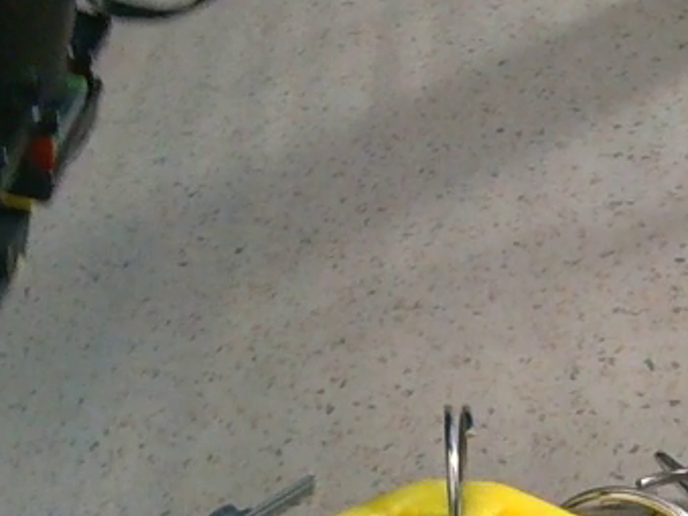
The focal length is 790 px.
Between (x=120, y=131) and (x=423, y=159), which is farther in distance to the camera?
(x=120, y=131)

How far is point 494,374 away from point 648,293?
0.070 meters

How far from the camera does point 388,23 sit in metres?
0.472

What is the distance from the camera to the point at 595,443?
10.98 inches

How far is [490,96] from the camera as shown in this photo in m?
0.403

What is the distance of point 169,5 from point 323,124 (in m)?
0.212

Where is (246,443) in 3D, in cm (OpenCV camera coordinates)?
(-4.0, 7.7, 33.9)

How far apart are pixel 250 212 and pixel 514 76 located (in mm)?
155

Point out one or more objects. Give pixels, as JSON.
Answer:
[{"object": "thin silvery keyring", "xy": [455, 462]}]

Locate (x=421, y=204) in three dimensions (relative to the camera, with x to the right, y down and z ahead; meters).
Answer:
(0.038, -0.026, 0.378)

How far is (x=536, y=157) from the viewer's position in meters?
0.367

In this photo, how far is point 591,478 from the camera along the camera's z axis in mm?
272

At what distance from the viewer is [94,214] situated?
0.470m

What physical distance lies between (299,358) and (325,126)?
0.144 metres

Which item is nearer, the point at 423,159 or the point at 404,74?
the point at 423,159

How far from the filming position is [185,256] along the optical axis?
0.421 meters

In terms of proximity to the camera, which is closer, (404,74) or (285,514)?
(285,514)

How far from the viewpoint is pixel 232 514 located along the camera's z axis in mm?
321
